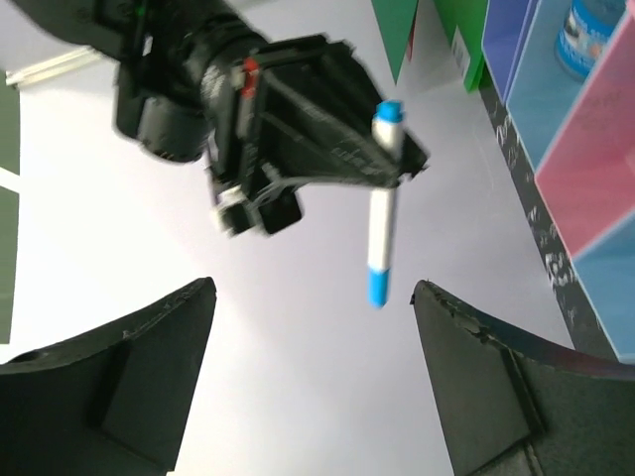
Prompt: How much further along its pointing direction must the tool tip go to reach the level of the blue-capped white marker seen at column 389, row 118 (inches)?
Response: 2.6

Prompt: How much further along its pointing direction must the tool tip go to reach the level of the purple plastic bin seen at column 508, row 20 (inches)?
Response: 11.6

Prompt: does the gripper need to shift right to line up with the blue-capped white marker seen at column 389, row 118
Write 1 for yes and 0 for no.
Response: 1

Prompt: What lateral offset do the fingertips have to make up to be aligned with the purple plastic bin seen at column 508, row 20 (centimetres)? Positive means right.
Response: +17.1

